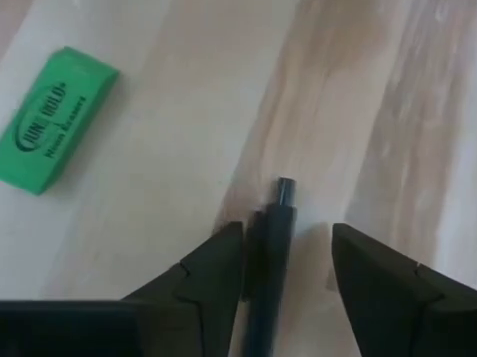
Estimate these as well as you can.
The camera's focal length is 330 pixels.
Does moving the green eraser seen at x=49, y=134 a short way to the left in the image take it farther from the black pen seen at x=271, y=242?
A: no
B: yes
B: yes
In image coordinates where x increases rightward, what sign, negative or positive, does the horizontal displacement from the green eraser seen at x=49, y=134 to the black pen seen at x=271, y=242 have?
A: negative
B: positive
B: positive
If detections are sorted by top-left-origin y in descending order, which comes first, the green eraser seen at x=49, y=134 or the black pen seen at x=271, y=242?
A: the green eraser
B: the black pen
B: the black pen
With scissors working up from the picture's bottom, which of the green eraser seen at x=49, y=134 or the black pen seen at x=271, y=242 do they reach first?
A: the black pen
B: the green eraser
A: the black pen
